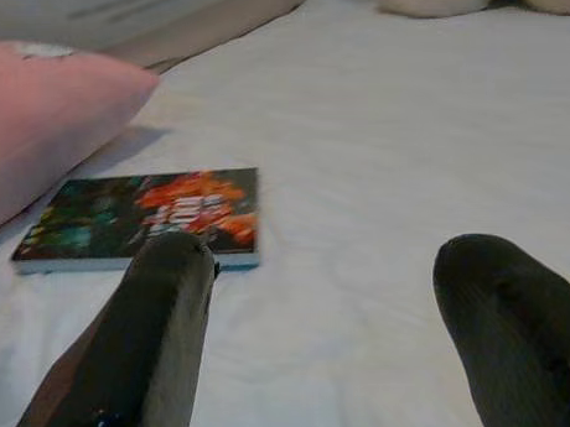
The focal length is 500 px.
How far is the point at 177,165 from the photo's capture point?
1.797 ft

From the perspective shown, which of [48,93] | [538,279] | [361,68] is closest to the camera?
[538,279]

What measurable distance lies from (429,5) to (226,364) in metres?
0.908

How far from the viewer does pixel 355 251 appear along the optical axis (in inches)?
15.74

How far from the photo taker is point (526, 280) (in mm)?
78

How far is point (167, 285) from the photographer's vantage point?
7.6 cm

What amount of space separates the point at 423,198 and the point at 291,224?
0.409ft

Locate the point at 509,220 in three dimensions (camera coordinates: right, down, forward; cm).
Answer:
(18.9, 0.7, 42.1)

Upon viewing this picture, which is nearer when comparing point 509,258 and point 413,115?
point 509,258

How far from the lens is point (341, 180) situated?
1.628 ft

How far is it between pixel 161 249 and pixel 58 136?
1.444ft

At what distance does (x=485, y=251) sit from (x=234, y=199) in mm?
377

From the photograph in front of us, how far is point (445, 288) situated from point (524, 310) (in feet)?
0.085

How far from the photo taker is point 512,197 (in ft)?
1.477

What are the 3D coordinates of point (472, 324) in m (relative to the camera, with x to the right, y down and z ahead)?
(0.033, 0.019, 0.087)

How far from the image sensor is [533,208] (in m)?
0.434

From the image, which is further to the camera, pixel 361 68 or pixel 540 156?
pixel 361 68

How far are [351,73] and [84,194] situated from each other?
46.2 cm

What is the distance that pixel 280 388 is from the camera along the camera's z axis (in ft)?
0.986

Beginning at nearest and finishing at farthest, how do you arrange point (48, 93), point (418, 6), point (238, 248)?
point (238, 248)
point (48, 93)
point (418, 6)

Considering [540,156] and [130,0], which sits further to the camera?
[130,0]

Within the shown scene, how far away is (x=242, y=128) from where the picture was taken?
621 mm

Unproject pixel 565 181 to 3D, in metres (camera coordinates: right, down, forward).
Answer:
(0.263, -0.030, 0.467)
